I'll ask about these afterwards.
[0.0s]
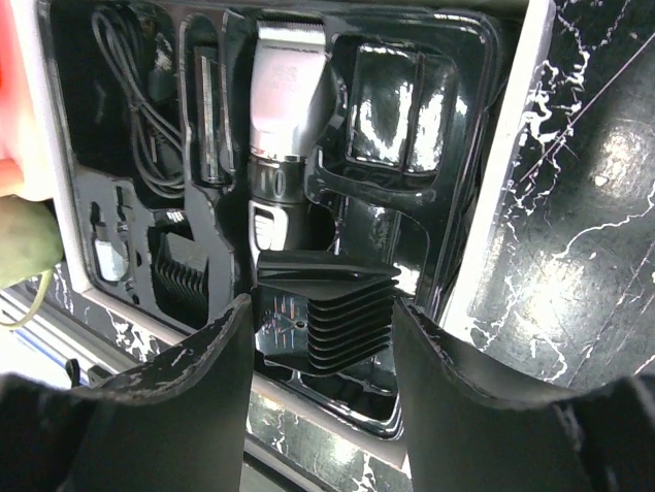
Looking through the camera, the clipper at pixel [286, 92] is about 0.177 metres away.
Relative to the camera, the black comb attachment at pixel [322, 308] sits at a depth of 0.130 metres.
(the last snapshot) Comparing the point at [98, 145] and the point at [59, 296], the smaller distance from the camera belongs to the point at [98, 145].
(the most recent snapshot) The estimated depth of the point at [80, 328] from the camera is 0.468 metres.
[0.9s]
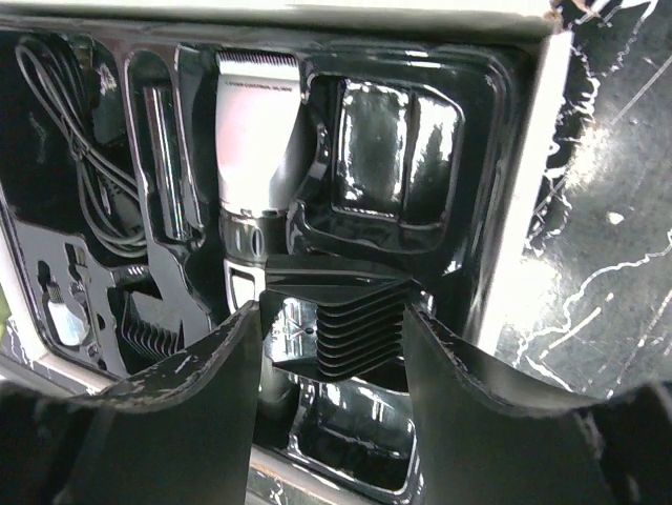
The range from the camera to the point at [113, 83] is 0.182 metres.
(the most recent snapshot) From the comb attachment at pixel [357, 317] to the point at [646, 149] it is 0.117 metres.
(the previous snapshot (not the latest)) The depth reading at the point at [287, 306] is 0.136 metres.
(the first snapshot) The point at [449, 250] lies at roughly 0.159 metres from the camera.
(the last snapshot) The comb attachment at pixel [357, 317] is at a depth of 0.134 metres.
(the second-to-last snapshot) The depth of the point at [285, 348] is 0.143 metres.
